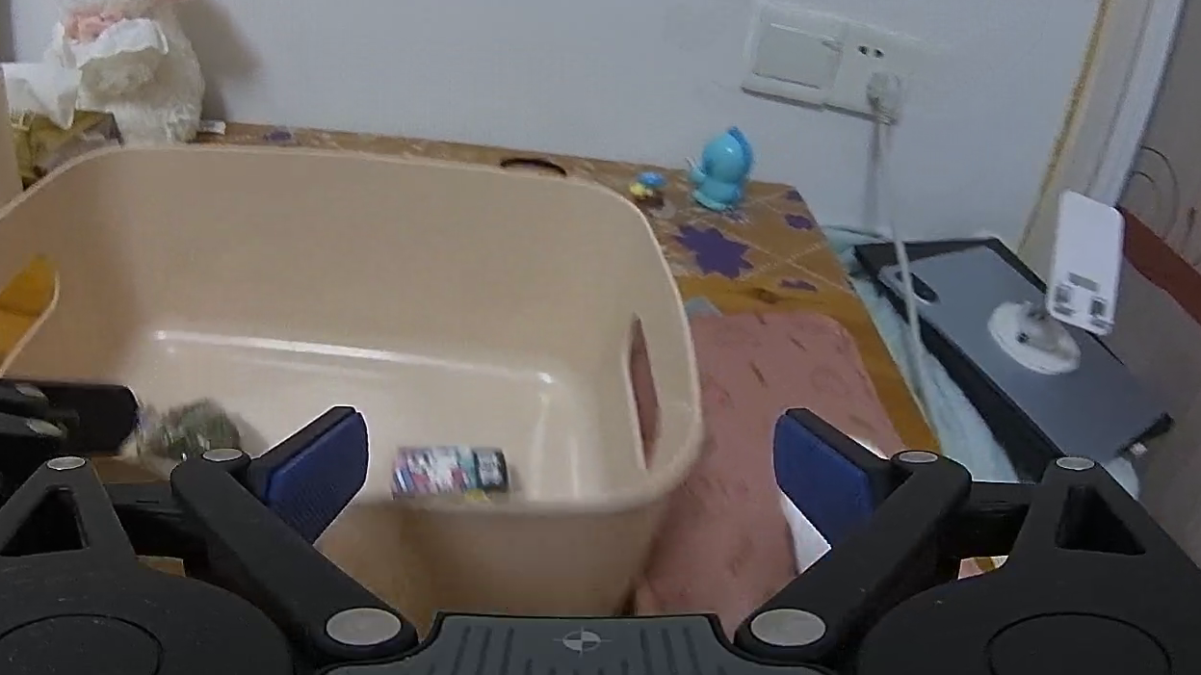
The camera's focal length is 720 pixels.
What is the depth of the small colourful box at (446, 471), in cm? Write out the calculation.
Actual size ≈ 5.0 cm
Edges: (393, 471), (509, 471)
Size in the image = 509 - 393 = 116 px
Distance = focal length · actual size / size in the image = 720 · 5.0 / 116 = 31.0 cm
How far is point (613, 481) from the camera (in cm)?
30.8
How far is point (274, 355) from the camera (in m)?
0.373
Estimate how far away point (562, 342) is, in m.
0.380
